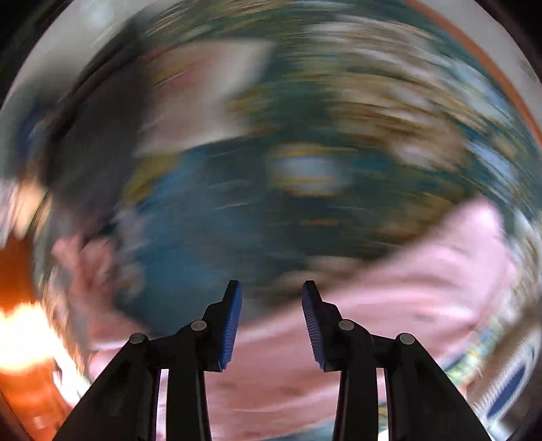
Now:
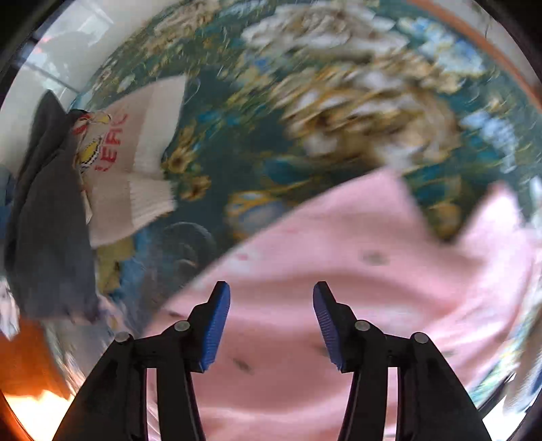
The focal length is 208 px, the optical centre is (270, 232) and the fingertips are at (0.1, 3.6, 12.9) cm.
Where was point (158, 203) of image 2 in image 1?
[221, 132]
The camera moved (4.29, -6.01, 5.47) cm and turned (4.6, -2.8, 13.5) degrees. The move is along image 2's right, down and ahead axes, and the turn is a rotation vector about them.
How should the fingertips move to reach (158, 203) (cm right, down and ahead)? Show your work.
In image 1: (221, 132)
Lens distortion: too large to triangulate
Depth ~ 20.7 cm
Right of the camera ~ -12.5 cm
Down from the camera ~ -3.2 cm
From the fingertips = (right, down, depth) - fingertips = (-12.5, -3.2, 20.7) - (0.1, 3.6, 12.9) = (-12.6, -6.8, 7.8) cm
Is that point where the fingertips would close? no
